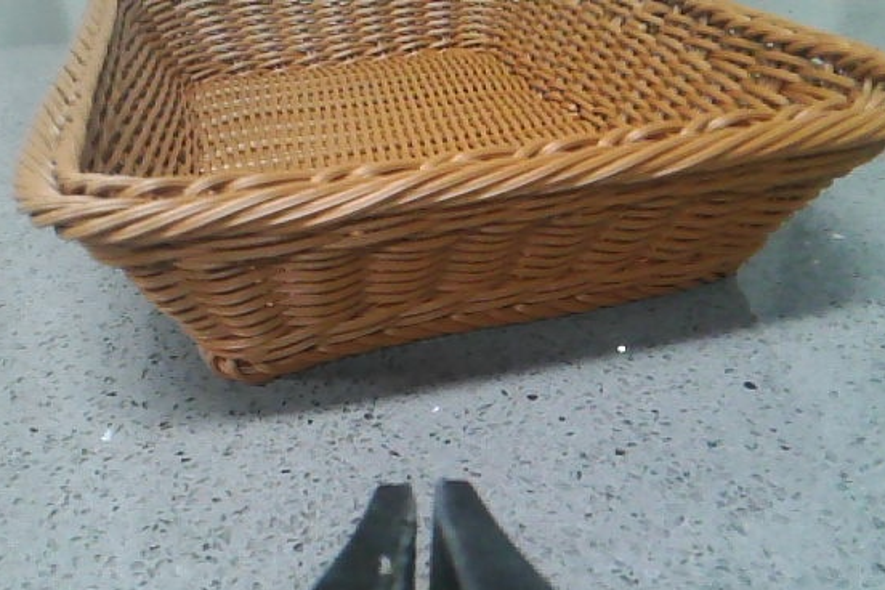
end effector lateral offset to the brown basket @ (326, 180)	19 millimetres to the left
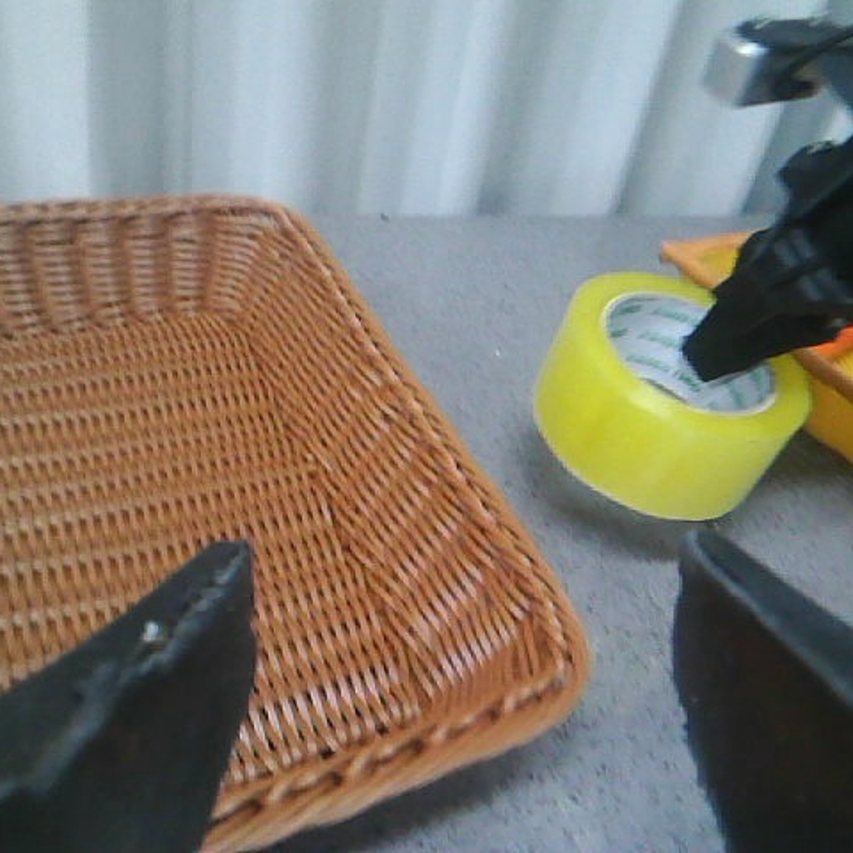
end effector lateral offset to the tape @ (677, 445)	91 millimetres to the right
